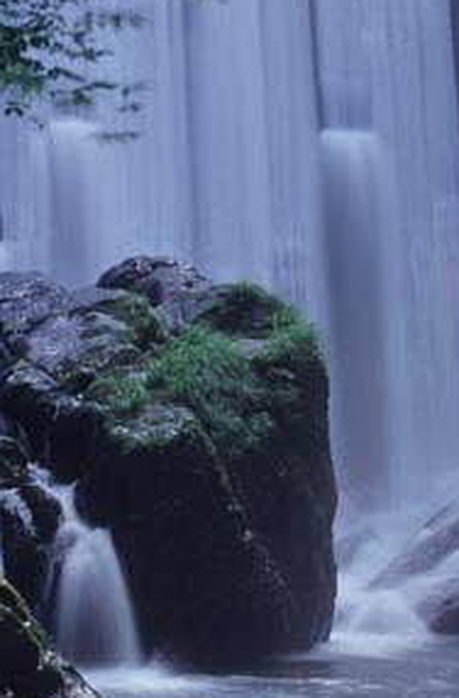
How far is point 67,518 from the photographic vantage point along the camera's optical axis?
15.1 m

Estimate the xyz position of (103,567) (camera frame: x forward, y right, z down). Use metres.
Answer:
(14.99, -1.48, 2.56)

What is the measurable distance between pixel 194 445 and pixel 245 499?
5.06 feet

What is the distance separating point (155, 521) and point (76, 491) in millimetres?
1037

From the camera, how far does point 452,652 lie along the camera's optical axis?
16.5 metres

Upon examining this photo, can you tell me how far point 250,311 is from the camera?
19587mm

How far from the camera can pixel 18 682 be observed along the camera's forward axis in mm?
9682

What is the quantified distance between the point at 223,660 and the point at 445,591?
549cm

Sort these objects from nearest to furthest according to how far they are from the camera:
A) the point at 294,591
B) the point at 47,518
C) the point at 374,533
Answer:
the point at 47,518, the point at 294,591, the point at 374,533

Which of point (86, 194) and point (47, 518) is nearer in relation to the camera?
point (47, 518)

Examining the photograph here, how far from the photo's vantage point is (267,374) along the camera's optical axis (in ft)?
59.2

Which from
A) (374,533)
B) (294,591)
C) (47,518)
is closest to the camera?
(47,518)

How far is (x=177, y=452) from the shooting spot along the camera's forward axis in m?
15.6

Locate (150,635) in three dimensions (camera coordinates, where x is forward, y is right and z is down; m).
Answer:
(15.13, -0.94, 3.38)

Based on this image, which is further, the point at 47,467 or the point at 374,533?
the point at 374,533

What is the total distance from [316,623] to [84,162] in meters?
14.2

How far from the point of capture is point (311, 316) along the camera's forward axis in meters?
31.2

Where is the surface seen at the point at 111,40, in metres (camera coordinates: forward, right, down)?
(29.91, -2.78, -7.24)

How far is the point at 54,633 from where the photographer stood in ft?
47.2

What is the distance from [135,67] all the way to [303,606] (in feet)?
55.5

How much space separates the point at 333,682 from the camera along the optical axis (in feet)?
44.5

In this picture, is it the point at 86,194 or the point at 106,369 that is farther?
the point at 86,194

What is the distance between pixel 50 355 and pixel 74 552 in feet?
11.8
